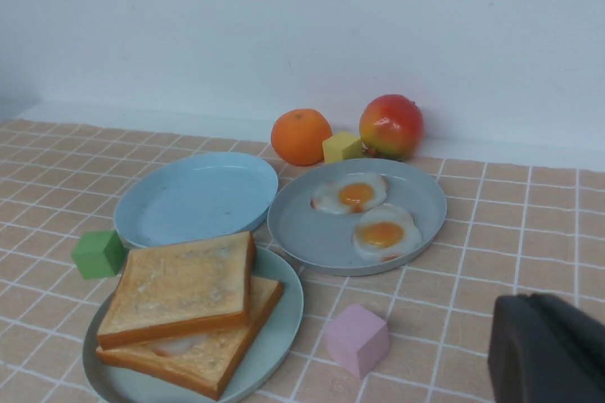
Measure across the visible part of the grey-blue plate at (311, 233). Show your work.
True size ≈ 18.1 cm
Edge pixels: (268, 217), (444, 217)
Apparent size = 444 − 268 = 176 px
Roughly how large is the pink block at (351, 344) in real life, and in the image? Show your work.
True size ≈ 4.8 cm
Edge pixels: (336, 362), (378, 316)
Apparent size = √((378 − 336)² + (362 − 316)²) = 62 px
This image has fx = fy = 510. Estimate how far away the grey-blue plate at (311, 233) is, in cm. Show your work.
Distance = focal length × true size ÷ apparent size = 510 × 18.1 ÷ 176 = 52.4 cm
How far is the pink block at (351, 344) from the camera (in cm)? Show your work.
Distance = focal length × true size ÷ apparent size = 510 × 4.8 ÷ 62 = 39.5 cm
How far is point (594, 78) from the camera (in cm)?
54.0
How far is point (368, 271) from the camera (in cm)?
46.1
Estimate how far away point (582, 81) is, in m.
0.547
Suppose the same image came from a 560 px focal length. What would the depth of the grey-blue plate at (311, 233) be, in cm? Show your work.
Distance = focal length × true size ÷ apparent size = 560 × 18.1 ÷ 176 = 57.6 cm
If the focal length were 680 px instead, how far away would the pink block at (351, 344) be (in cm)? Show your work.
Distance = focal length × true size ÷ apparent size = 680 × 4.8 ÷ 62 = 52.6 cm
